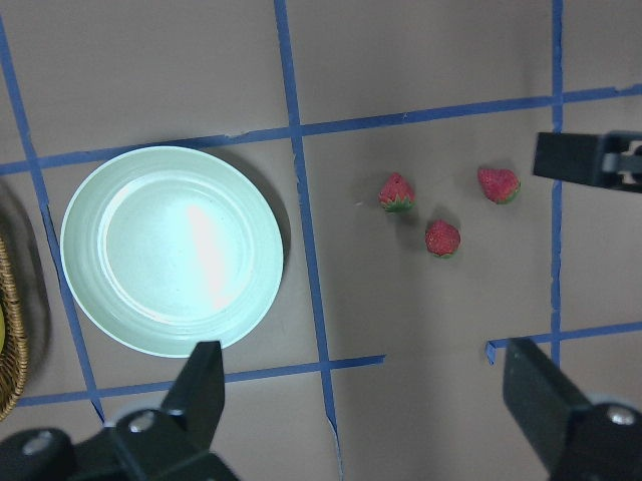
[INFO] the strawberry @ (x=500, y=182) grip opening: 3 centimeters
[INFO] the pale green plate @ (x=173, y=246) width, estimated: 20 centimeters
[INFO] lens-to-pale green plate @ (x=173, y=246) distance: 44 centimeters
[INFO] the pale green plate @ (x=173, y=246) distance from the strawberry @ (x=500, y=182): 30 centimeters
